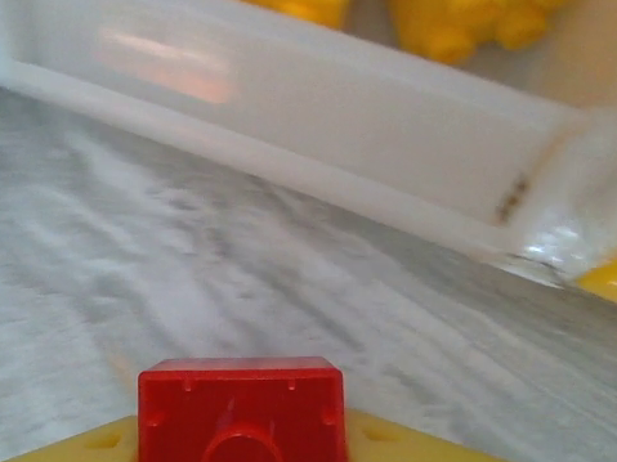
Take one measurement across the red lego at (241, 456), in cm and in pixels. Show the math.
True size ≈ 3.1 cm
Edges: (141, 456), (345, 456)
Size in pixels = 345 − 141 = 204 px
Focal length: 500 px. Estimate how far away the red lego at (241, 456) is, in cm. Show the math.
Distance = focal length × true size ÷ size in pixels = 500 × 3.1 ÷ 204 = 7.6 cm
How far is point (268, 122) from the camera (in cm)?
8.5
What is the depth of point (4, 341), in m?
0.12
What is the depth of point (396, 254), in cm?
11.5
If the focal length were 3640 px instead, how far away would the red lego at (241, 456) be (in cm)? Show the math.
Distance = focal length × true size ÷ size in pixels = 3640 × 3.1 ÷ 204 = 55.3 cm
